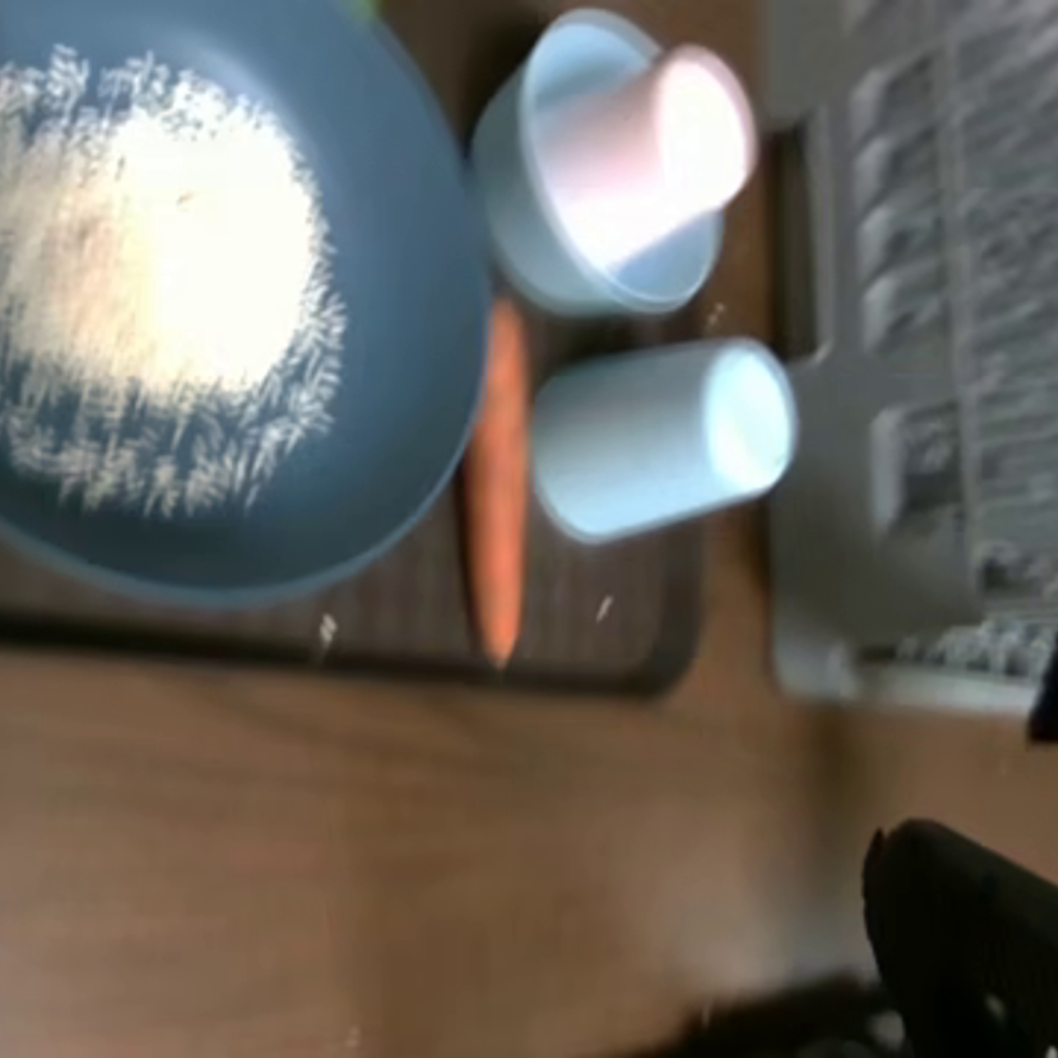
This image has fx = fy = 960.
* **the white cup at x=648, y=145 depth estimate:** 34.3cm
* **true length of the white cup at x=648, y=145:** 8.3cm
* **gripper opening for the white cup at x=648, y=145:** 5.6cm
